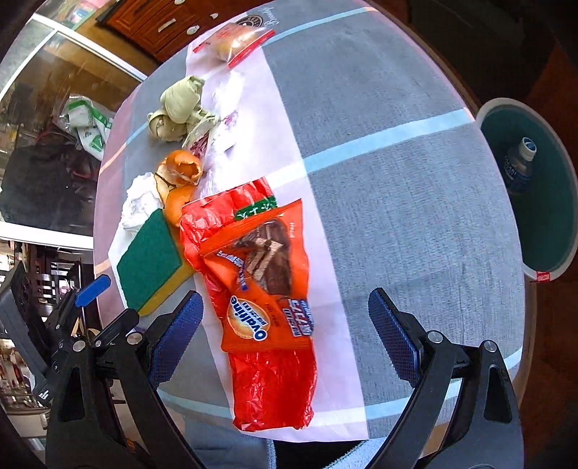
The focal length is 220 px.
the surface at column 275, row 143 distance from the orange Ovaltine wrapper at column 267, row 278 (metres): 0.123
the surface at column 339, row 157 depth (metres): 0.164
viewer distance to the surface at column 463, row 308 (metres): 0.114
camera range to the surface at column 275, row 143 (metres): 0.186
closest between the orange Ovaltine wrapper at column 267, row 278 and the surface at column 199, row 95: orange Ovaltine wrapper at column 267, row 278
